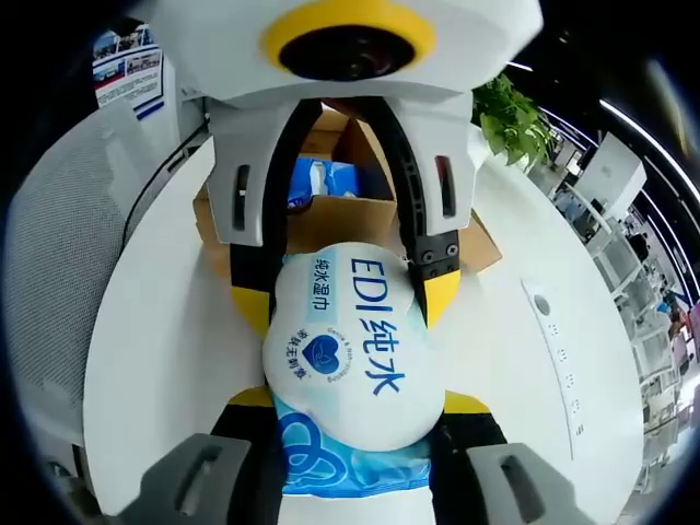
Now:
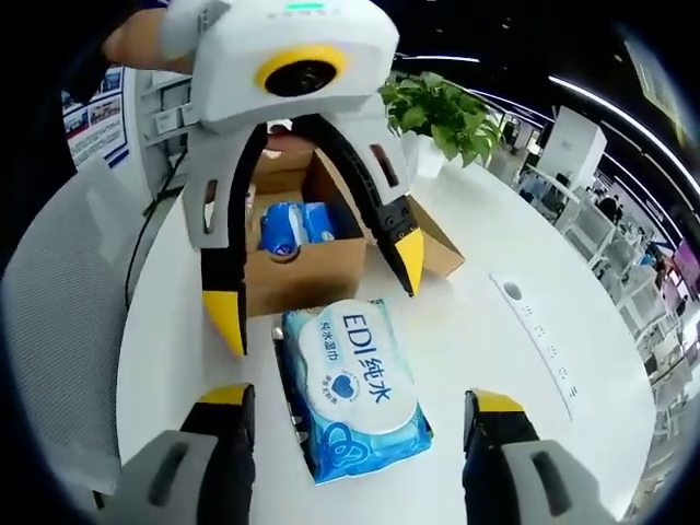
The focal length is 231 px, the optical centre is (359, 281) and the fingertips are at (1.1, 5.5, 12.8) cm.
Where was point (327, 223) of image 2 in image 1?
[353, 184]
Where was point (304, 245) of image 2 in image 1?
[319, 196]
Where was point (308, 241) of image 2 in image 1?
[327, 194]
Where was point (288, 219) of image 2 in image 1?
[309, 174]
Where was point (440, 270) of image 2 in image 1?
[473, 263]
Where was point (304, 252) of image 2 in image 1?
[318, 203]
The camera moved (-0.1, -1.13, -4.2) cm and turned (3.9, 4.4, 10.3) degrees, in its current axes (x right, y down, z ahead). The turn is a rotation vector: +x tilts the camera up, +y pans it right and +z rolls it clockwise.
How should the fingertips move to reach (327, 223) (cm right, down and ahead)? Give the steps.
Match in image 1: (353, 184)
Lens distortion: too large to triangulate
Depth by eye ~ 27.8 cm
Right of the camera ~ -4.0 cm
Down from the camera ~ -7.3 cm
Offset = (right, down, depth) - fingertips = (-4.0, -7.3, 27.8) - (1.1, 5.5, 12.8) = (-5.1, -12.8, 15.0) cm
Would closing now pinch that exact spot? no
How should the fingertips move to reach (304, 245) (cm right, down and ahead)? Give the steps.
Match in image 1: (319, 196)
Lens distortion: too large to triangulate
Depth by eye ~ 19.1 cm
Right of the camera ~ -4.7 cm
Down from the camera ~ -3.1 cm
Offset = (right, down, depth) - fingertips = (-4.7, -3.1, 19.1) - (1.1, 5.5, 12.8) = (-5.8, -8.6, 6.3) cm
Would closing now pinch that exact spot? no
